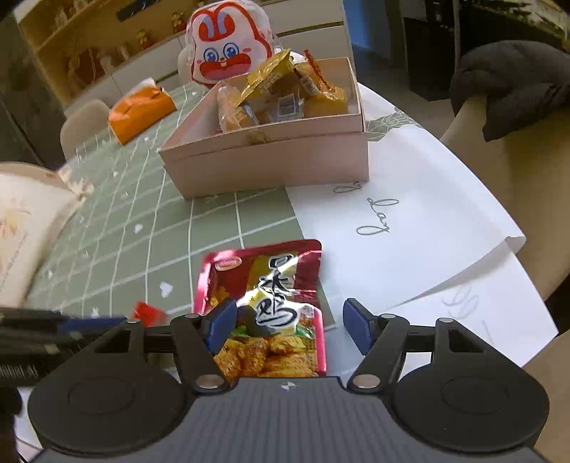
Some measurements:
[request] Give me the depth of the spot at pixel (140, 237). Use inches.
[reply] 10.3
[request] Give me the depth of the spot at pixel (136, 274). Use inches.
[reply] 9.1
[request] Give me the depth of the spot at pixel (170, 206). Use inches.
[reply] 11.1
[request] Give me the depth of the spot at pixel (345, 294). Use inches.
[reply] 6.7
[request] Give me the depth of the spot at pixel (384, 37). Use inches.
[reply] 90.3
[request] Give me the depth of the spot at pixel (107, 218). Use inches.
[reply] 12.3
